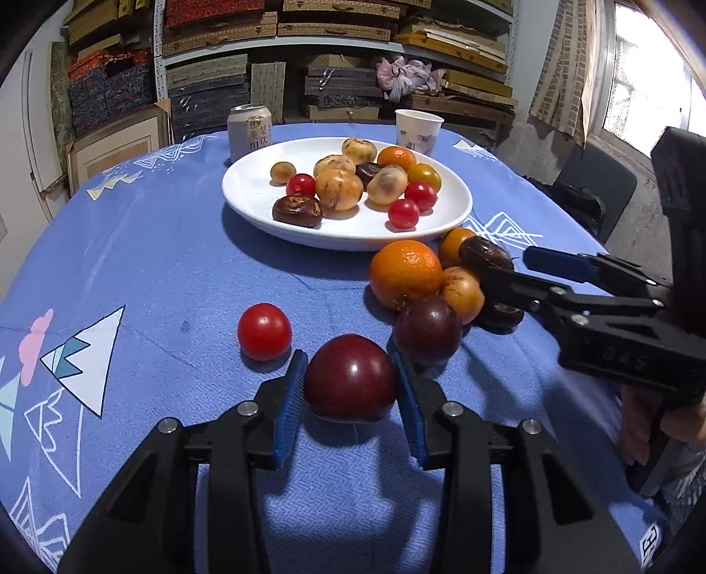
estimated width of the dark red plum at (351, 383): 0.04 metres.
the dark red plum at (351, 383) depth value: 0.10 metres.
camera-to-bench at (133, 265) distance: 0.19 metres.
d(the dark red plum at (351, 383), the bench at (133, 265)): 0.23 metres.
